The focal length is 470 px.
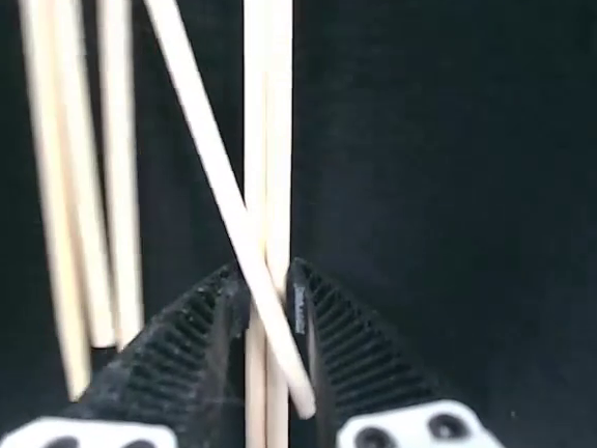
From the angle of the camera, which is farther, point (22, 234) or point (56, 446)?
point (22, 234)

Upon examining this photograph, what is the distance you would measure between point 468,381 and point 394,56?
0.11m

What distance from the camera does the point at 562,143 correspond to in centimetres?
15.9

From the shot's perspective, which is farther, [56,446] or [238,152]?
[238,152]

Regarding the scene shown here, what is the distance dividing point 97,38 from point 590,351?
0.612 feet

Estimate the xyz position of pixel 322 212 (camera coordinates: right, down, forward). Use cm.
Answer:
(0.7, -0.4, 14.2)

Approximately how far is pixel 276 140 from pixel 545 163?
94mm

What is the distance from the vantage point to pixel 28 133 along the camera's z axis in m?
0.13

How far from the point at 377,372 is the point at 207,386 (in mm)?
34

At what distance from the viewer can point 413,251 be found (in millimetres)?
149

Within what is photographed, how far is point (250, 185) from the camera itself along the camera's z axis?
12.8 cm

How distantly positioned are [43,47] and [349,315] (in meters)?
0.11

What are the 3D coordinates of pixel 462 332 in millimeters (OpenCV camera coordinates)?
(54, 35, 154)

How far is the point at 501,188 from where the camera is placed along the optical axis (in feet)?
0.51

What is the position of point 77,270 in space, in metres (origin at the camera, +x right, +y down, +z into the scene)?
(-0.063, 0.013, 0.134)

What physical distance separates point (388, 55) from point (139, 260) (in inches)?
3.81

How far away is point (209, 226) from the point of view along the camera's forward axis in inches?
5.44

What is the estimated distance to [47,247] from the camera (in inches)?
5.19

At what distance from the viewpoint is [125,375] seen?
91 mm

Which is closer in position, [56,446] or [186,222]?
[56,446]

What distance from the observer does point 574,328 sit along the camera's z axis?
163mm
